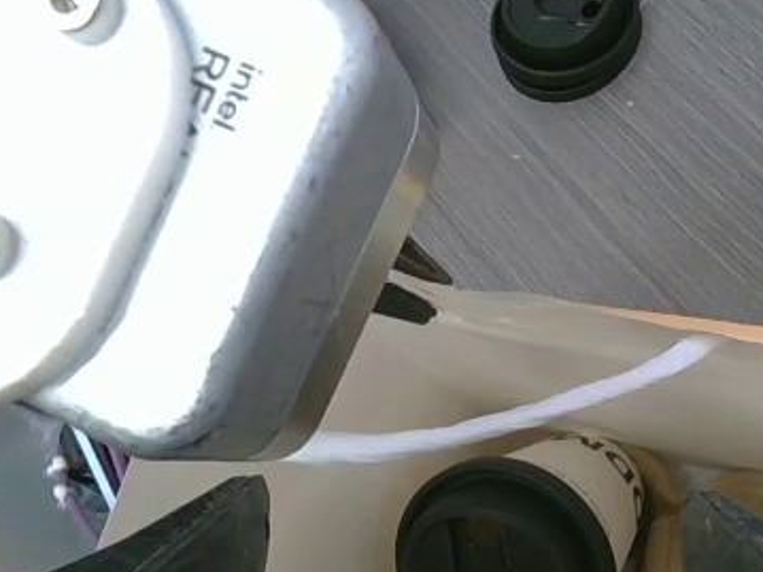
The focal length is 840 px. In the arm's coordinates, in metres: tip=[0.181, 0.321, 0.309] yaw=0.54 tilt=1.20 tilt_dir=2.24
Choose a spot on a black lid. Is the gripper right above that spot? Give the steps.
Black lid: at (570, 18)
Spot straight below the gripper: (470, 509)
Offset right in the image ≈ -0.031 m (as if seen from straight overhead; perspective puts the point's pixel right of the landing spot)
Offset up in the image ≈ 0.332 m
Image right, in the arm's axes = (cos(yaw), sin(yaw)) = (cos(0.54), sin(0.54)) = (0.858, 0.514)
Image up, in the arm's axes = (-sin(yaw), cos(yaw)) = (-0.514, 0.858)
Move = offset right × image right + offset up × image up = -0.031 × (0.858, 0.514) + 0.332 × (-0.514, 0.858) = (-0.197, 0.269) m
Target = tip + move = (0.181, 0.321) + (-0.197, 0.269) = (-0.016, 0.590) m
Distance to move = √((-0.197)² + 0.269²) = 0.333 m
Lined up (within 0.02 m)? 0.333 ≥ 0.02, so no
